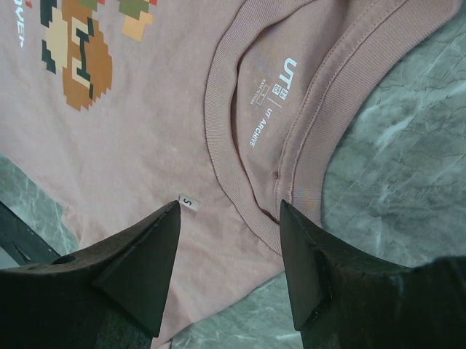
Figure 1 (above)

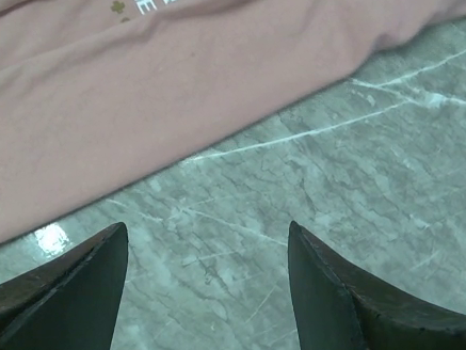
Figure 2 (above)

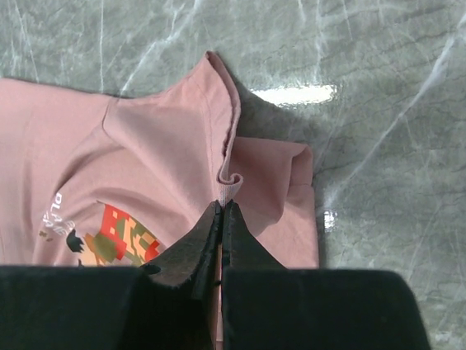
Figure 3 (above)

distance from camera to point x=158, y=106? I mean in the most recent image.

27.5 cm

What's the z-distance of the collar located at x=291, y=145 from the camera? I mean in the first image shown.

16.3 cm

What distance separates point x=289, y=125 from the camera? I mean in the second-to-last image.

33.5 cm

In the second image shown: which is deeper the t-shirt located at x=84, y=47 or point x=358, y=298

the t-shirt located at x=84, y=47

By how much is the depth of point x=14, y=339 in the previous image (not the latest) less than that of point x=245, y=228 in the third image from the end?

14.0 cm

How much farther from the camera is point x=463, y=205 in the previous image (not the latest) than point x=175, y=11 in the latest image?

8.3 cm

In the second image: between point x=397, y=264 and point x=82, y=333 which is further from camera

point x=397, y=264

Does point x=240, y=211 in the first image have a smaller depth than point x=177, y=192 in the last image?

yes

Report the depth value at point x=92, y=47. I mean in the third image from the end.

24.0 cm

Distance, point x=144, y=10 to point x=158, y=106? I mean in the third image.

8.4 cm

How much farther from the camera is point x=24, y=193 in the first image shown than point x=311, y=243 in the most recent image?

21.3 cm

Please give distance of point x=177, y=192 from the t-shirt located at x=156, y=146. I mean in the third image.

4.5 cm

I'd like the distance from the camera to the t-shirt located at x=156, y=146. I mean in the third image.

27.1 cm

